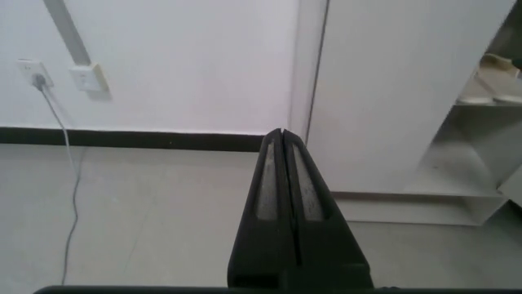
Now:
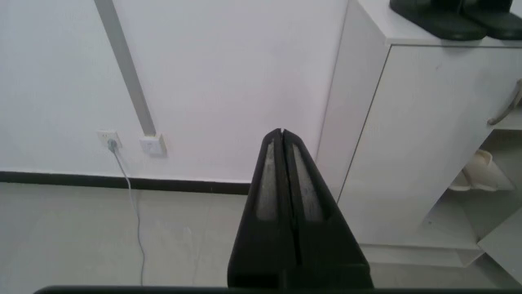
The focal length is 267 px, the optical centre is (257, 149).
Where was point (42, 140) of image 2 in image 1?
out of view
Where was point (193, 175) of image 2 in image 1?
[145, 125]
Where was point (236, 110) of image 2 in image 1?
[184, 22]
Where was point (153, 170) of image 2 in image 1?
[96, 118]
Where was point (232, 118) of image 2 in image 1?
[182, 34]
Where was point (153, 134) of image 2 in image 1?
[87, 63]
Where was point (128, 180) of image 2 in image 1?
[66, 132]
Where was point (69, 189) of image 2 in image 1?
out of view
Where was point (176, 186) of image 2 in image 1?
[126, 140]
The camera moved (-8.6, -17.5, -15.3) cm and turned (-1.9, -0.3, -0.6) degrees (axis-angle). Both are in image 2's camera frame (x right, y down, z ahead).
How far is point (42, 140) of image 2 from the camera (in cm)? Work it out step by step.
Same point in image 1: out of view, so can't triangulate
Depth ≈ 78.4 cm
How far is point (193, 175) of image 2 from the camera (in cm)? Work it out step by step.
Same point in image 1: (145, 125)
Lens distortion: small
Corrected for the turn = (145, 125) rotated by (1.9, 0.3, 0.6) degrees = (147, 115)
Disparity in y = 115 - 175 = -60 px
Pixels from centre = 115 - 149 = -34 px
Depth = (focal length * move down - pixels from centre * move ahead) / disparity = (267 * (-17.5) - (-34) * (-15.3)) / (-60) = (-4672.5 - 520.2) / (-60) = -5192.7 / (-60) = 86.5 cm
